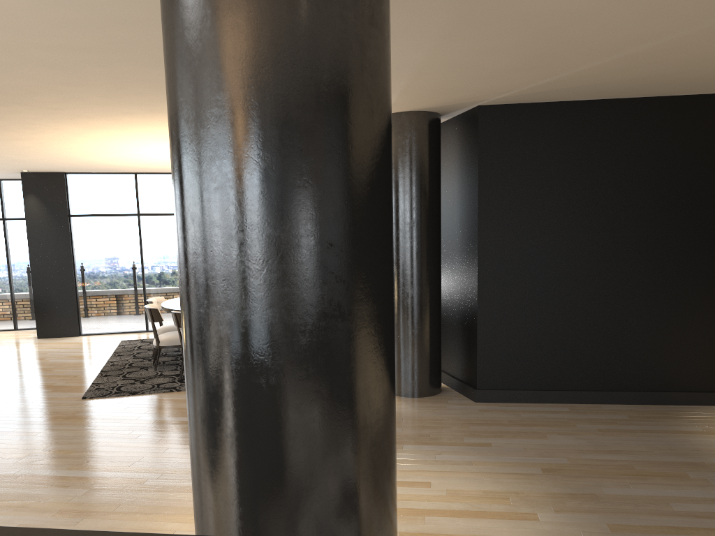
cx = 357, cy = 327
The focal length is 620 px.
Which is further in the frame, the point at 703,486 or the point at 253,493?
the point at 703,486

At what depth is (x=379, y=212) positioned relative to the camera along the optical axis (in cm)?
230

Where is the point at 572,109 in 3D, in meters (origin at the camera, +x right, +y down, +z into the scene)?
(1.88, -1.91, 5.41)

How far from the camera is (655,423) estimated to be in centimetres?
513

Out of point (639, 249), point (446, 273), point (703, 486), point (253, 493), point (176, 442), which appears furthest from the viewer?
point (446, 273)

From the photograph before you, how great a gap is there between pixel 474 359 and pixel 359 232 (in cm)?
392

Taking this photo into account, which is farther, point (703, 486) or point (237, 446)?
point (703, 486)

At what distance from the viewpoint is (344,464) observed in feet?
7.44

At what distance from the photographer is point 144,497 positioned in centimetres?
390

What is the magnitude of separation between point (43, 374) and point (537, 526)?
6.43 metres

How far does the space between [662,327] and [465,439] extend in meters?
2.22

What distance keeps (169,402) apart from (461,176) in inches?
143

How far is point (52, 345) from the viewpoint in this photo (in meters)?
9.64

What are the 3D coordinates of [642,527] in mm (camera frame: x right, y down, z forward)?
(1552, 1093, 3362)

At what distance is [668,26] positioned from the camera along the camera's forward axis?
3.48 m

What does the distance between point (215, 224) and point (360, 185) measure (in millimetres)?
535

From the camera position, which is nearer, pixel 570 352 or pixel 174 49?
pixel 174 49

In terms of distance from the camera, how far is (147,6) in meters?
3.00

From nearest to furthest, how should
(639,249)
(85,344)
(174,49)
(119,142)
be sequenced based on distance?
(174,49), (639,249), (119,142), (85,344)

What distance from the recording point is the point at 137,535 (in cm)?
115

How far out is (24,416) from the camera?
19.0ft

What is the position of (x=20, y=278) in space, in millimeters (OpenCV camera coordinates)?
(-6194, -887, 11332)

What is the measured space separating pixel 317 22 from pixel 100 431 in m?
4.29
